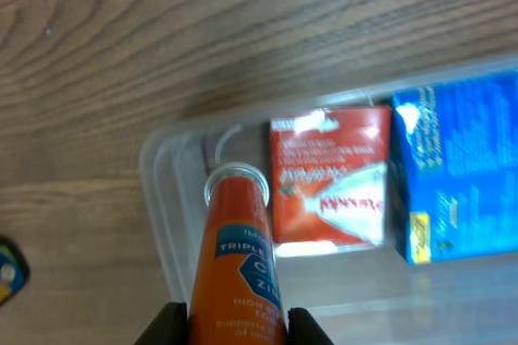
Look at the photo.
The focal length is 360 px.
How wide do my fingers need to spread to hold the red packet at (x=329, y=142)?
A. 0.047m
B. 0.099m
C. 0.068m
C
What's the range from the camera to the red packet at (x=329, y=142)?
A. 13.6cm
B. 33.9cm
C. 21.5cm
C
